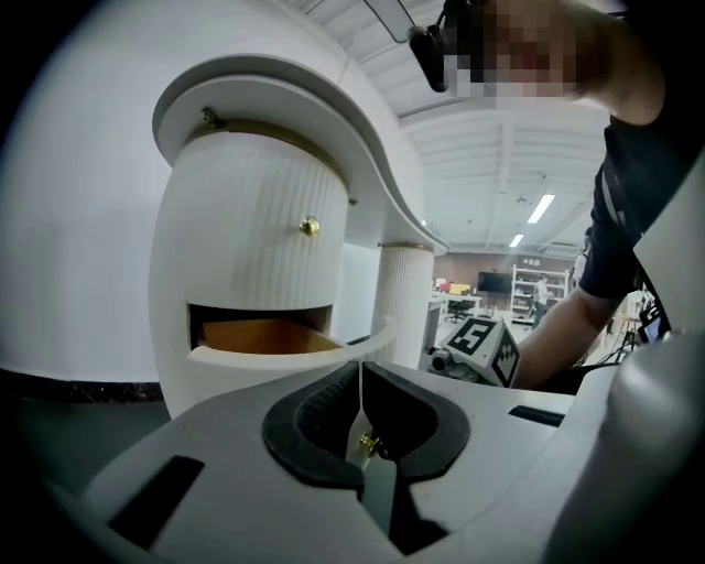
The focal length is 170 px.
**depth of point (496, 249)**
Roughly 5.045 meters.

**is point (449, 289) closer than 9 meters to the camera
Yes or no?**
yes

